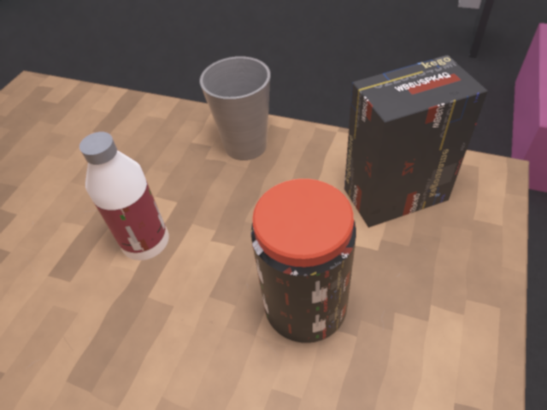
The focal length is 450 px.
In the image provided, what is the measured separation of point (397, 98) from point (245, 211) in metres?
0.225

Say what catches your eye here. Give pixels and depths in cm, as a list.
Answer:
- cup (242, 112): 52.8 cm
- bottle (123, 198): 43.4 cm
- jar (304, 257): 32.2 cm
- box (408, 137): 42.4 cm

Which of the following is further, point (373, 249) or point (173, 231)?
point (173, 231)

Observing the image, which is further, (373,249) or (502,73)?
(502,73)

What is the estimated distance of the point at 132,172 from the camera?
435 mm

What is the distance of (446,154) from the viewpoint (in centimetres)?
46.4

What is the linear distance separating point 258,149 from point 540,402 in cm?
104.5

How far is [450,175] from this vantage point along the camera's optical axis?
1.629 ft

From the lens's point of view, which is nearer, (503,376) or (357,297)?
(503,376)

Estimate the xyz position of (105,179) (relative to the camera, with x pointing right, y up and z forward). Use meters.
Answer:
(-0.157, 0.024, 0.421)

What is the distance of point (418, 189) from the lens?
1.621 ft

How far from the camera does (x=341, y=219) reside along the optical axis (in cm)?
34.0

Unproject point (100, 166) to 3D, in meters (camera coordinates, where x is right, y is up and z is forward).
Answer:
(-0.159, 0.035, 0.416)

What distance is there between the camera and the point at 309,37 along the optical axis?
7.473 ft

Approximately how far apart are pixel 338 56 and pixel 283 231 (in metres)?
1.978

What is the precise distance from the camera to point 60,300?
487 millimetres

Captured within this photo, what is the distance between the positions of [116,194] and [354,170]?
25.2 cm

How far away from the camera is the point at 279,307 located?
15.32 inches
